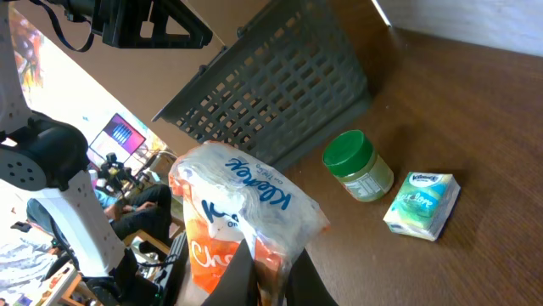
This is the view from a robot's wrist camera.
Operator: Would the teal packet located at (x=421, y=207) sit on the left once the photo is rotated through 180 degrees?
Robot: yes
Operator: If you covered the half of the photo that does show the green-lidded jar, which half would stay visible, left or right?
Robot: left
